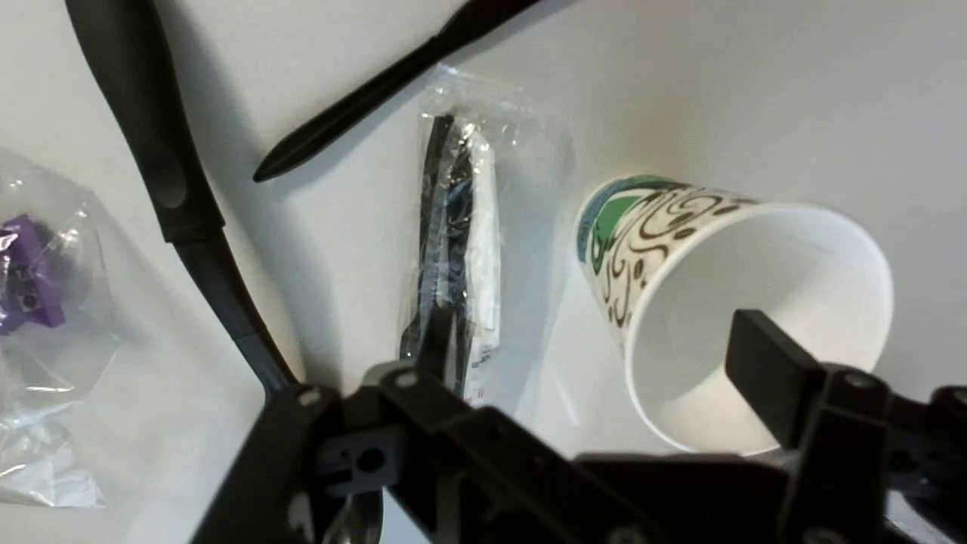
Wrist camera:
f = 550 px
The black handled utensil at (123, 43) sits 20 cm from the camera.
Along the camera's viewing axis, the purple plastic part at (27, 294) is 23 cm out.
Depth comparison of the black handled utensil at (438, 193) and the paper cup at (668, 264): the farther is the black handled utensil.
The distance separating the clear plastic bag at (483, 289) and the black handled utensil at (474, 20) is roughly 12 cm.
